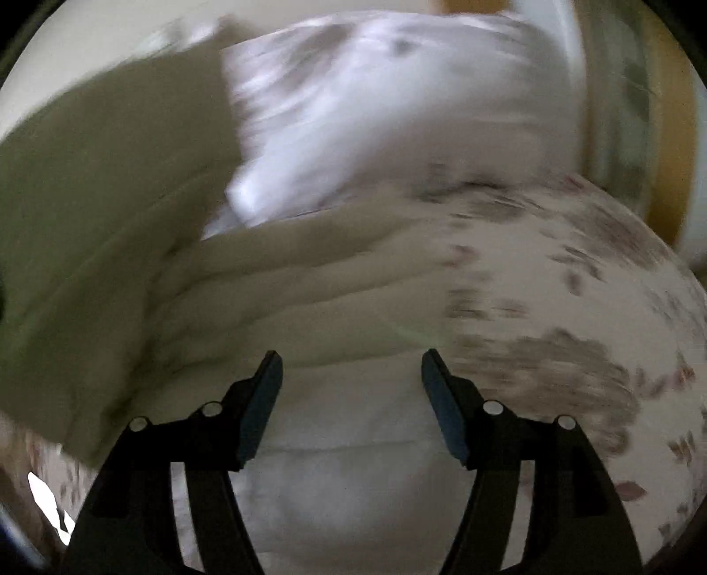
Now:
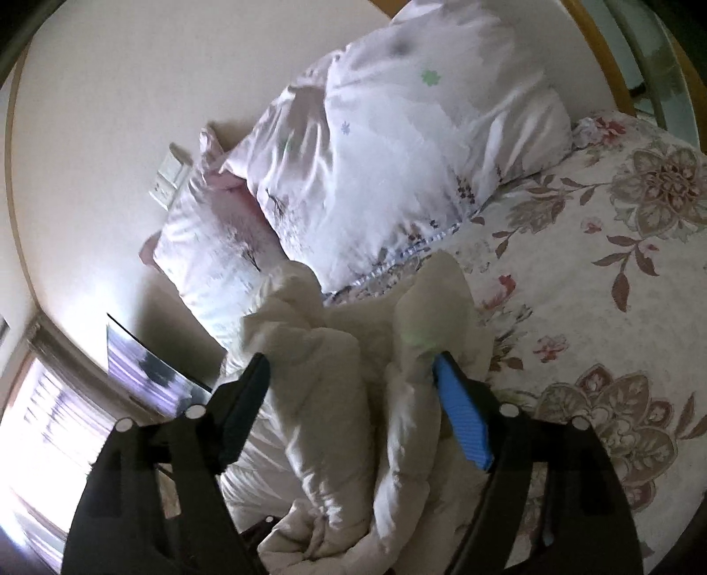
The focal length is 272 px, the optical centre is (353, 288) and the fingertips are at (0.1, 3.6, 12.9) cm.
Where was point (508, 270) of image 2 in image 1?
[465, 242]
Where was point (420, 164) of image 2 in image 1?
[414, 128]
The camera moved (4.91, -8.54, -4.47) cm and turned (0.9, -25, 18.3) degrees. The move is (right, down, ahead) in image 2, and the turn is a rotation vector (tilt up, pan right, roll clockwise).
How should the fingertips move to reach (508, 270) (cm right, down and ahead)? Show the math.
In image 1: (465, 242)
Lens distortion: too large to triangulate
Depth ≈ 25.7 cm
Right of the camera ≈ 16.7 cm
Down from the camera ≈ -2.0 cm
From the fingertips = (right, down, depth) - fingertips = (16.7, -2.0, 25.7) - (0.1, 3.6, 12.9) = (16.6, -5.6, 12.8) cm
Between the fingers? no
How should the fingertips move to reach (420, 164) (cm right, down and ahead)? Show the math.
In image 1: (414, 128)
Lens distortion: too large to triangulate
Depth ≈ 30.2 cm
Right of the camera ≈ 8.3 cm
Down from the camera ≈ -15.3 cm
From the fingertips = (right, down, depth) - fingertips = (8.3, -15.3, 30.2) - (0.1, 3.6, 12.9) = (8.2, -18.9, 17.3) cm
Between the fingers? no
